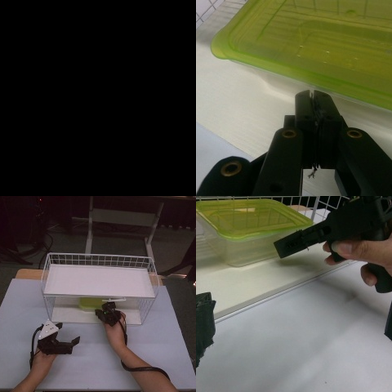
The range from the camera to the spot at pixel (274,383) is 14.9 centimeters.
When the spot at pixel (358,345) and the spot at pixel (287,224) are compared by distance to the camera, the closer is the spot at pixel (358,345).
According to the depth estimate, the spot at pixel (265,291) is 20.9 centimeters from the camera.
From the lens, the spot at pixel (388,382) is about 17.5 centimeters away.
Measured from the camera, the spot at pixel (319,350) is 18.3 centimeters away.
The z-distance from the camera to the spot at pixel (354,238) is 19.0 centimeters.
